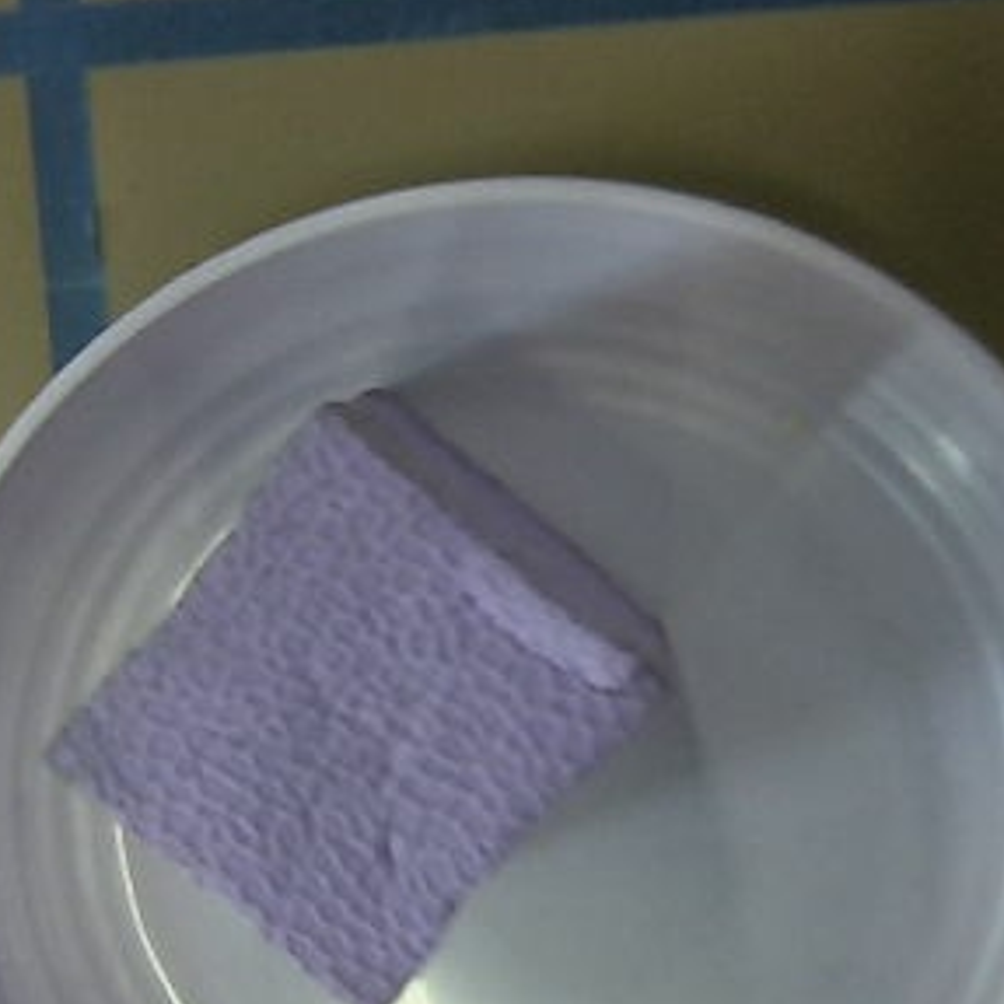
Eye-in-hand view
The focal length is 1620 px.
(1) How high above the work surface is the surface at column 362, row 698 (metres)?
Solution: The surface at column 362, row 698 is 0.024 m above the work surface.
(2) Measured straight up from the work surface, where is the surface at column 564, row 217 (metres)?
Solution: The surface at column 564, row 217 is 0.024 m above the work surface.
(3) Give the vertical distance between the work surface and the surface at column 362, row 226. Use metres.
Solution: The surface at column 362, row 226 is 0.028 m above the work surface.
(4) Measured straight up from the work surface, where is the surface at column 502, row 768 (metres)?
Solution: Relative to the work surface, the height of the surface at column 502, row 768 is 0.025 m.
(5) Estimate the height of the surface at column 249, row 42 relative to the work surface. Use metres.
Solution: Relative to the work surface, the height of the surface at column 249, row 42 is 0.000 m.
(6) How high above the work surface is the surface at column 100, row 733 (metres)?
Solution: Measured up from the work surface, the surface at column 100, row 733 is at 0.021 m.
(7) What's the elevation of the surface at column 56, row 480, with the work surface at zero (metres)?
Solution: Relative to the work surface, the height of the surface at column 56, row 480 is 0.025 m.
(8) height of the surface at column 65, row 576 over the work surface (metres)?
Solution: Measured up from the work surface, the surface at column 65, row 576 is at 0.018 m.
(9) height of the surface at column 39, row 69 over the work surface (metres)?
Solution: Measured up from the work surface, the surface at column 39, row 69 is at 0.000 m.
